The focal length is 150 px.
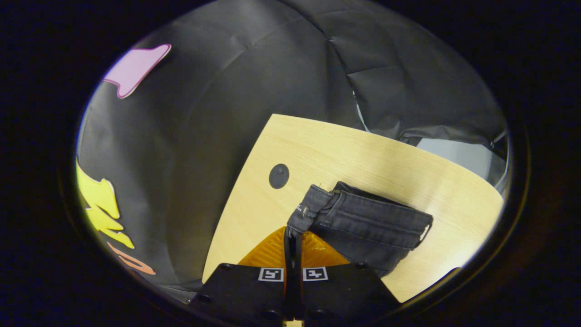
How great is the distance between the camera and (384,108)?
59.5cm

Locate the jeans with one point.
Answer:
(363, 218)

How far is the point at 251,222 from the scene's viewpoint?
0.32 meters

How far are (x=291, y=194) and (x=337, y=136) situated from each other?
147mm

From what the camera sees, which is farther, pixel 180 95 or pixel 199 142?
pixel 199 142

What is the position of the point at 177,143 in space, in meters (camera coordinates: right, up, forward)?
(-0.261, 0.060, 0.251)

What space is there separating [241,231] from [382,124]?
0.93 meters

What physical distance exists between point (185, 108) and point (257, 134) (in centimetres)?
22.2

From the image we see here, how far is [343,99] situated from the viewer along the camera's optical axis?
0.53 meters

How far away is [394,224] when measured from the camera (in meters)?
0.13

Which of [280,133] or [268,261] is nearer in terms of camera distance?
[268,261]

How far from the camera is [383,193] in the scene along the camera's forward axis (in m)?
0.17

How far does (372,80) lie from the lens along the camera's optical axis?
0.45 meters

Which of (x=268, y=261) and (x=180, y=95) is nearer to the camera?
(x=268, y=261)

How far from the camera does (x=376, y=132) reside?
793mm

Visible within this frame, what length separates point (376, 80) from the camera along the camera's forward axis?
0.44 m

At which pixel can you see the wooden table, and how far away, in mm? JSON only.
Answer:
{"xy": [363, 154], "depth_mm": 206}

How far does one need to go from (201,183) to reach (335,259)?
1.229 ft

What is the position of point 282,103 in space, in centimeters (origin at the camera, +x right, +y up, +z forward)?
(-2.7, 21.5, 39.2)
